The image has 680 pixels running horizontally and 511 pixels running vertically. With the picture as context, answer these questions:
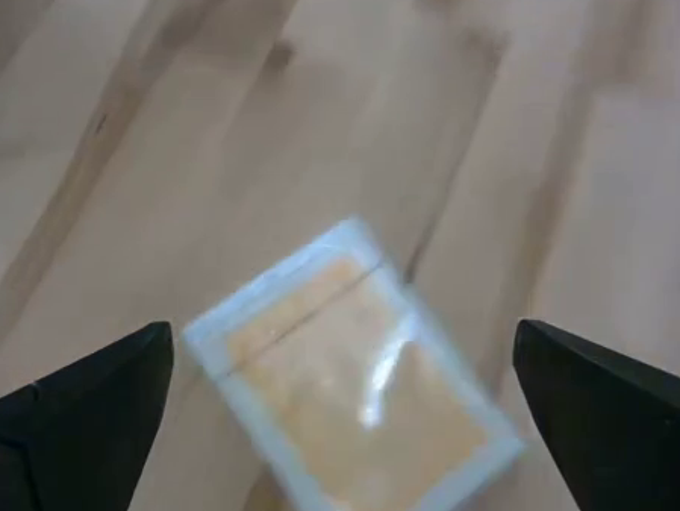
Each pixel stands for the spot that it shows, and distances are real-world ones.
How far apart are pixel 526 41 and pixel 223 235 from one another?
6.17 inches

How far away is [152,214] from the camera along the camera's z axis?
0.573 ft

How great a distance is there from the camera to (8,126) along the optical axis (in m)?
0.174

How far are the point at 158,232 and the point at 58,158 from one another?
0.048 metres

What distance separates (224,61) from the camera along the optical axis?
0.195 m

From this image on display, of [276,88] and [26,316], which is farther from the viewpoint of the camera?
[276,88]

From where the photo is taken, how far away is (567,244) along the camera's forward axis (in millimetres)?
197

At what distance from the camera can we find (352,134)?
19.5cm

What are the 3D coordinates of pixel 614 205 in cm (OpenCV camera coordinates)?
(11.0, -2.0, 20.5)

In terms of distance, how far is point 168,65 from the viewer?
0.191 m

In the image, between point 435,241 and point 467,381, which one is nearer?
point 467,381

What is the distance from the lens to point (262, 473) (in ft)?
0.521

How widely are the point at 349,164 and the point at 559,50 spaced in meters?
0.111

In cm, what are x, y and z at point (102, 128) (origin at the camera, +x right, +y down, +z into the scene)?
(-9.1, -4.8, 18.0)

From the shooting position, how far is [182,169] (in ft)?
0.593

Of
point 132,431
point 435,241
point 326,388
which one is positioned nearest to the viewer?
point 132,431

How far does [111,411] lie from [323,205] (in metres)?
0.122

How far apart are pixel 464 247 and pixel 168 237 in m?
0.110

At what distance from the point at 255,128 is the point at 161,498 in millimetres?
135

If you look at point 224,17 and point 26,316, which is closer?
point 26,316

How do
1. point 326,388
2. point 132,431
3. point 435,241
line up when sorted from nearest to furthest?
point 132,431 → point 326,388 → point 435,241

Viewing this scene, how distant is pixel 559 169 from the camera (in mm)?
206

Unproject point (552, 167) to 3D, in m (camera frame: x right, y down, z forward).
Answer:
(0.086, -0.036, 0.205)
